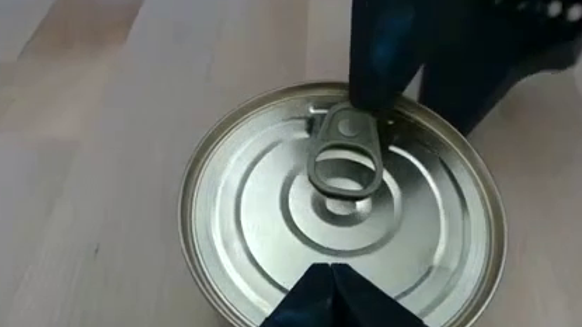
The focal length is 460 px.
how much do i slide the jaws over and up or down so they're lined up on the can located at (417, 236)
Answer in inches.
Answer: 1 to the right and 0 up
